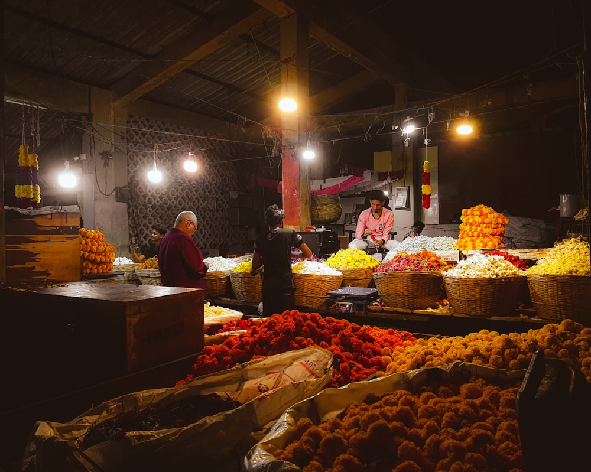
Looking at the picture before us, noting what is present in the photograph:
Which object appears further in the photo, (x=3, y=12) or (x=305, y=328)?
(x=3, y=12)

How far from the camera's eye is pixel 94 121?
9.98m

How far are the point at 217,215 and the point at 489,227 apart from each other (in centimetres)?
894

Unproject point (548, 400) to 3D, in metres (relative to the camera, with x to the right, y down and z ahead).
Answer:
(0.61, 0.40, 0.93)

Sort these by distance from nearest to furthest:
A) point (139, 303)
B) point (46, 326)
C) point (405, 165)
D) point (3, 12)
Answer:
1. point (139, 303)
2. point (46, 326)
3. point (3, 12)
4. point (405, 165)

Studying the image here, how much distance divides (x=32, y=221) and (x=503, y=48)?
13.0 m

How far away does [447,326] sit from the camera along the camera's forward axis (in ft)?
14.1

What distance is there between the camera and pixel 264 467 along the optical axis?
139cm

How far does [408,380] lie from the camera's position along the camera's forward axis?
2.09 metres

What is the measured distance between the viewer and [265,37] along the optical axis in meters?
9.32

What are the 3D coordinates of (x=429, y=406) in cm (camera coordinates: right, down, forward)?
(62, 78, 178)

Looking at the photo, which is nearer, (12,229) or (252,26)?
(12,229)

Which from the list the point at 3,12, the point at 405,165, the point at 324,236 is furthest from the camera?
the point at 405,165

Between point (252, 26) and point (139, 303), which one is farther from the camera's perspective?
point (252, 26)

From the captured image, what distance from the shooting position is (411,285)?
4.46 metres

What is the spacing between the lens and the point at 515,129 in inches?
429

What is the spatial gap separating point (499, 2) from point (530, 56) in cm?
212

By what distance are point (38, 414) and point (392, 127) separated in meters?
8.32

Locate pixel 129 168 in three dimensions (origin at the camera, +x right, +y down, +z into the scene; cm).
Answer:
(-459, -186, 1066)

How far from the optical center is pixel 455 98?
32.5 ft

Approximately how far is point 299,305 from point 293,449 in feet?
12.1

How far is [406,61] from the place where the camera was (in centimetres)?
1139

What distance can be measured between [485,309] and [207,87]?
33.2ft
